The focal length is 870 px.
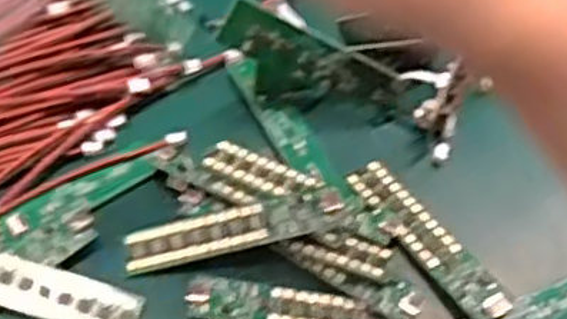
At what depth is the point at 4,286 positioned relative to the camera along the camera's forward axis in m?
0.317

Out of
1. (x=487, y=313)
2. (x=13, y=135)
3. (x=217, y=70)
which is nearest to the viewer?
(x=487, y=313)

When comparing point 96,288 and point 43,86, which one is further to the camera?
point 43,86

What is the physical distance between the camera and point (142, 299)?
1.055 ft

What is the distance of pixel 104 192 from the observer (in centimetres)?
34.6

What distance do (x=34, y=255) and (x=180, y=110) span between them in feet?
0.295

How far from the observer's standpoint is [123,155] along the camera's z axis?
0.360 meters

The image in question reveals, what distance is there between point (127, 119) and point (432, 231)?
0.135 m

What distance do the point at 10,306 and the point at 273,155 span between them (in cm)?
11.8

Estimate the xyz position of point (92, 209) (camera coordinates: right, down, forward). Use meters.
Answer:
(-0.074, 0.019, 0.338)

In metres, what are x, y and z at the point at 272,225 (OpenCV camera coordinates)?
(-0.004, 0.025, 0.327)

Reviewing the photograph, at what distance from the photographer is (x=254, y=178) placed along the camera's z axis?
35.0cm

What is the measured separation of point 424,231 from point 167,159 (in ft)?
0.352

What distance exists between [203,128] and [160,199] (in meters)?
0.043

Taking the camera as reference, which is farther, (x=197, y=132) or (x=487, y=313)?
(x=197, y=132)

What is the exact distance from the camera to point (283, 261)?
331 millimetres

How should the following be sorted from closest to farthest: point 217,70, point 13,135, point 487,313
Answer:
point 487,313 → point 13,135 → point 217,70

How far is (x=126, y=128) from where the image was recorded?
36.8 centimetres

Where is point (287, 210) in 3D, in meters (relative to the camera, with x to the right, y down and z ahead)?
(0.002, 0.019, 0.328)

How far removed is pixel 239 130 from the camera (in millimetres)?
371

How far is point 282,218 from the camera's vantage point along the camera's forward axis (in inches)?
12.88

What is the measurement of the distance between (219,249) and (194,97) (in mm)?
82
